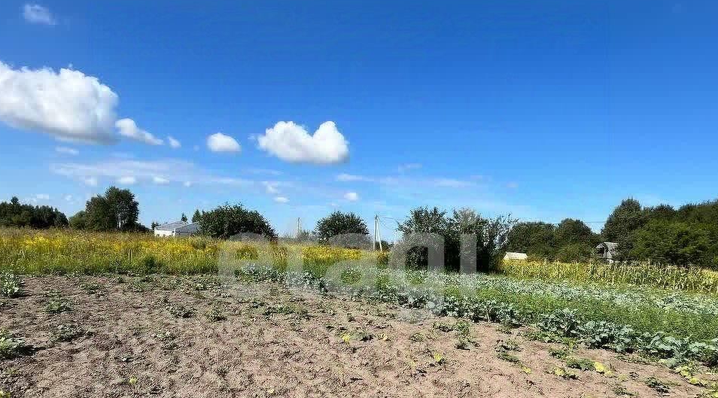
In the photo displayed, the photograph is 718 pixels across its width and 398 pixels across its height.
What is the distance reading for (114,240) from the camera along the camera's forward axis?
12085 millimetres

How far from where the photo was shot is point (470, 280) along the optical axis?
34.8ft

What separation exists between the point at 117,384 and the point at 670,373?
5242 mm

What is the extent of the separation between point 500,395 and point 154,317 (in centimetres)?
441

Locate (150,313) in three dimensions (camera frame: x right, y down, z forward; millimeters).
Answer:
(-2928, 1599, 5928)

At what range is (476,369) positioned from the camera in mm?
4204

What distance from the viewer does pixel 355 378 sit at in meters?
3.88

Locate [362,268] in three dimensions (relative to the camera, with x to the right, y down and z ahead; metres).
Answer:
(0.08, 1.97, 12.16)

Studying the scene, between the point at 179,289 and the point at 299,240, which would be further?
the point at 299,240

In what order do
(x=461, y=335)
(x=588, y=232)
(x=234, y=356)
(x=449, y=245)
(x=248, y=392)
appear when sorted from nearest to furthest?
1. (x=248, y=392)
2. (x=234, y=356)
3. (x=461, y=335)
4. (x=449, y=245)
5. (x=588, y=232)

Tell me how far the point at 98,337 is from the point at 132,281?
469 cm

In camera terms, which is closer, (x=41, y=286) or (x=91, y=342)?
(x=91, y=342)

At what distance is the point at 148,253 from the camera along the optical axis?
1135 cm

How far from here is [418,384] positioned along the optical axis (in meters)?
3.82

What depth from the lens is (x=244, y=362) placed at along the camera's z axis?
416 cm

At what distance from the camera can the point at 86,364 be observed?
3.84m

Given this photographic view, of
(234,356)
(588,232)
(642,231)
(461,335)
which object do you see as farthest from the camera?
(588,232)

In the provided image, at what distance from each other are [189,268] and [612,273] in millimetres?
14620

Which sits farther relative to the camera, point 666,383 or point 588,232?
point 588,232

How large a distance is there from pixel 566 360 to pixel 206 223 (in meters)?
18.7

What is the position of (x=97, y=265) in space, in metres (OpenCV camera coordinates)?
(-6.28, 1.60, 10.02)

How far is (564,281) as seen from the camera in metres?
13.1

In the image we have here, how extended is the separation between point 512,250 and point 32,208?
50.5 m
